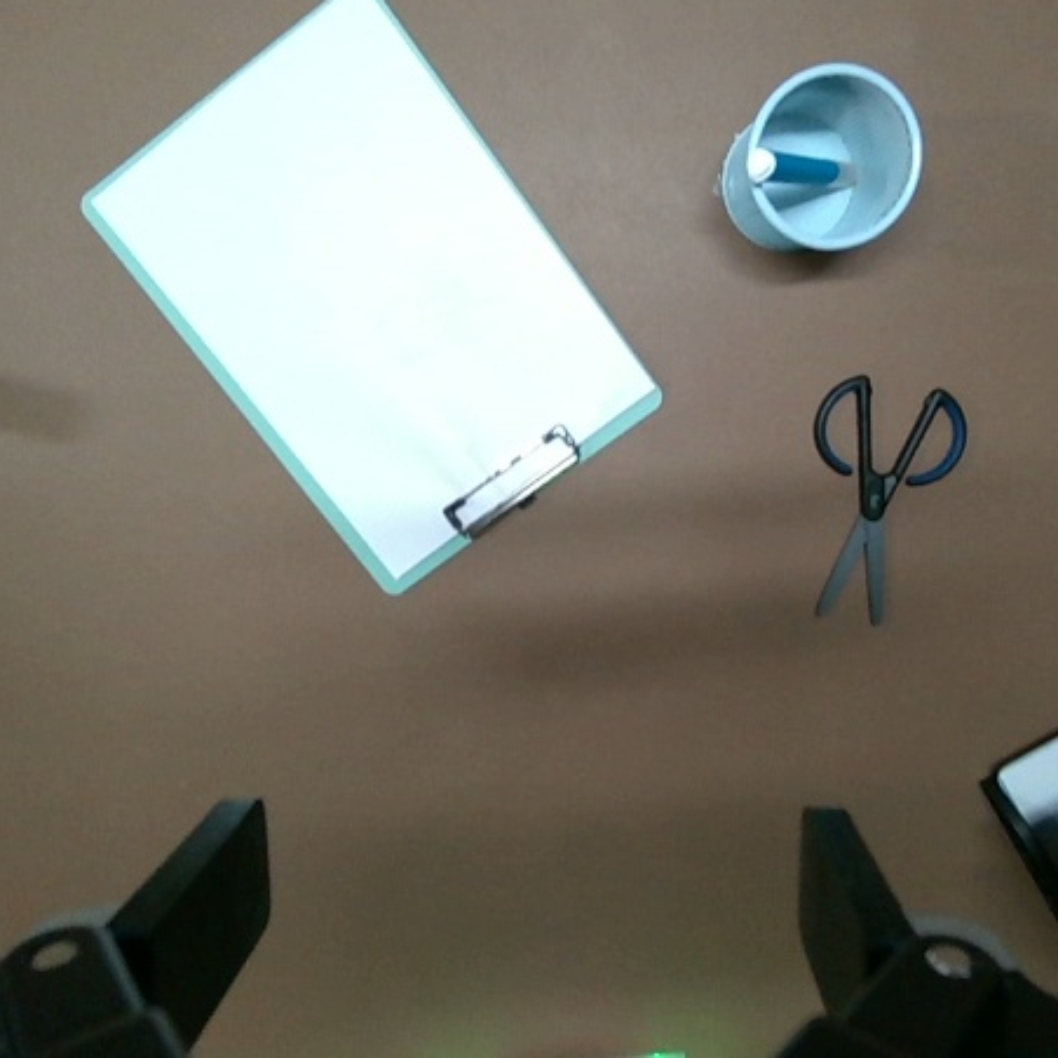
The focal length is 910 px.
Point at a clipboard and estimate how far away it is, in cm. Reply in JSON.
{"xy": [322, 224], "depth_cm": 55.3}
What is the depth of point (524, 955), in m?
0.65
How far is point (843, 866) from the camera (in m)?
0.13
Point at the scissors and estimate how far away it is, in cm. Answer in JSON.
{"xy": [873, 484], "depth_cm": 58.6}
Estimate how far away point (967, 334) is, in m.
0.57
